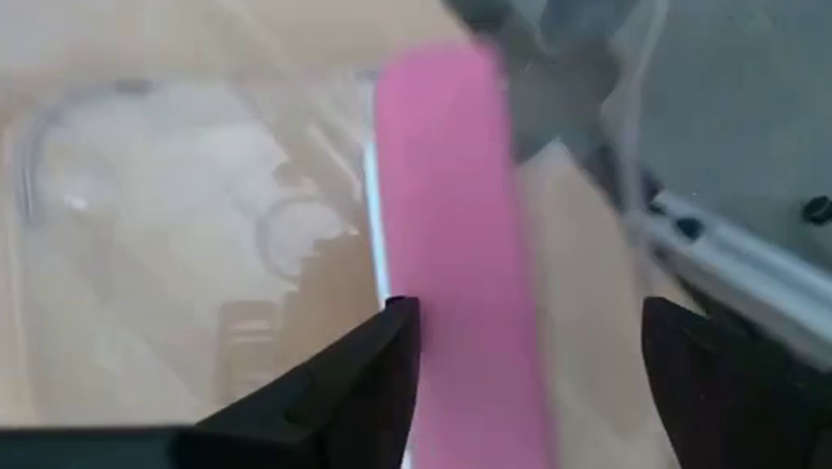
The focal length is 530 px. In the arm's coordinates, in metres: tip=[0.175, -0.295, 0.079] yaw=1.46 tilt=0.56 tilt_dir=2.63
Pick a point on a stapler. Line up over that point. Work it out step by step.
Stapler: at (457, 276)
Where the gripper would land: (522, 324)
Gap right in the image ≈ -0.015 m
Gap up in the image ≈ 0.010 m
Image right, in the arm's axes = (cos(yaw), sin(yaw)) = (cos(1.46), sin(1.46)) = (0.111, 0.994)
Image up, in the arm's axes = (-sin(yaw), cos(yaw)) = (-0.994, 0.111)
Move = gap right × image right + gap up × image up = -0.015 × (0.111, 0.994) + 0.010 × (-0.994, 0.111) = (-0.012, -0.014) m
Goal = tip + move = (0.175, -0.295) + (-0.012, -0.014) = (0.163, -0.309) m
Length of the move = √((-0.012)² + (-0.014)²) = 0.018 m
Lined up to begin with (within 0.02 m)? 0.018 < 0.02, so yes
